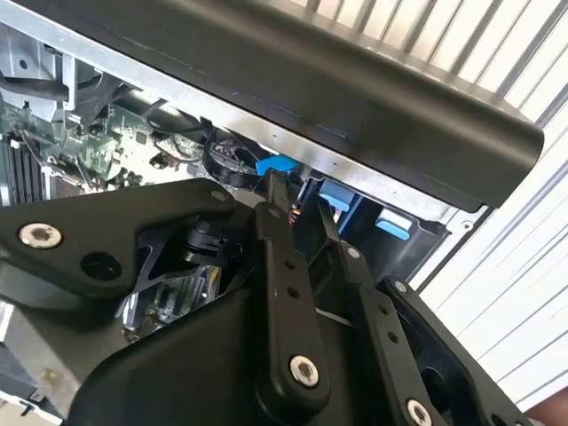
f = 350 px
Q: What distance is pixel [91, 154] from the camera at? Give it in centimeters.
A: 37.8
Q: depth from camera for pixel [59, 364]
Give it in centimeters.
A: 6.1
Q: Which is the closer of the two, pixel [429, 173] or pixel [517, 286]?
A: pixel [429, 173]
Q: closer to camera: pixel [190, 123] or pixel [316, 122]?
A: pixel [316, 122]
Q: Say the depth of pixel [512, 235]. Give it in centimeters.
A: 32.3
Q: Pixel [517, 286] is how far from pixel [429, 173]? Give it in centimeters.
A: 28.9
